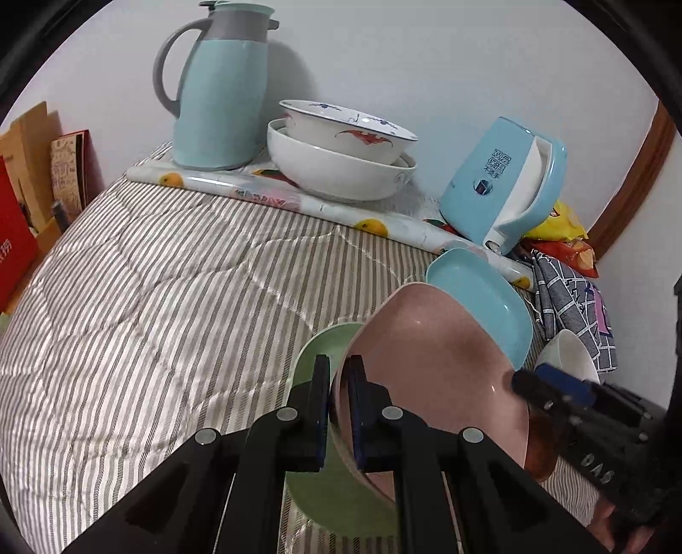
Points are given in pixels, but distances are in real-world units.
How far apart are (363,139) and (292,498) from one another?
0.289 meters

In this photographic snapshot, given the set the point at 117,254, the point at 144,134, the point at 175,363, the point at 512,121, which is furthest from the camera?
the point at 144,134

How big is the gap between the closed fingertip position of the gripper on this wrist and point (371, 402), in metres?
0.047

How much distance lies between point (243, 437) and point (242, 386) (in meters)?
0.096

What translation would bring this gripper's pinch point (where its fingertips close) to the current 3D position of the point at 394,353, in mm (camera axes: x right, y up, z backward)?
(32, 4, -7)

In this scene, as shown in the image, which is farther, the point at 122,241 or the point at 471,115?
the point at 471,115

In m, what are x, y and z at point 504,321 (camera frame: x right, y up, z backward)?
(0.195, -0.029, -0.261)

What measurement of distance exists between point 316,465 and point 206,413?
11.1cm

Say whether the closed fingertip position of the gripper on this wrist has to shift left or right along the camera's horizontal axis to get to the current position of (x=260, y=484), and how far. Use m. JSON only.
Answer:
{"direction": "left", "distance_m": 0.018}

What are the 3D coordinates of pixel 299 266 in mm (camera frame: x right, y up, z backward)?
(-34, 27, -235)

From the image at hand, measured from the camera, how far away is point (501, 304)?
27.3cm

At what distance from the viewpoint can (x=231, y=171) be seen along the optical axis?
30.0 cm

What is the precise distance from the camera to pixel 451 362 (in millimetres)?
149

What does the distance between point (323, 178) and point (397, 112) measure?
0.733 ft

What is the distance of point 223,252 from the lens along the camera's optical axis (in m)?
0.220

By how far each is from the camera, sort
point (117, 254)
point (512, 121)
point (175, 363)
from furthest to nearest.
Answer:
point (512, 121)
point (117, 254)
point (175, 363)

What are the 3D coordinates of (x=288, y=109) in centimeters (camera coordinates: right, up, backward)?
(-5.1, 19.8, -22.3)

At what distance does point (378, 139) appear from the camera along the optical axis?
8.86 inches

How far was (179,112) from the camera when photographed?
0.221m

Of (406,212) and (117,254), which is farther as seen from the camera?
(406,212)

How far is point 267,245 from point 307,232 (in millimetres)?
48

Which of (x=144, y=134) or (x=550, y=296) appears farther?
(x=144, y=134)

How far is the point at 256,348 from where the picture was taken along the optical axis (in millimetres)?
178

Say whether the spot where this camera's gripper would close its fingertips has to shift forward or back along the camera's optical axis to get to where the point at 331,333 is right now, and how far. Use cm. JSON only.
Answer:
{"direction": "forward", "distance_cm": 3.9}

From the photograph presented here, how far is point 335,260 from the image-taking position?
9.91 inches

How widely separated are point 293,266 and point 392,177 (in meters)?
0.138

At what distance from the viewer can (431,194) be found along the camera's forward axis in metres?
0.430
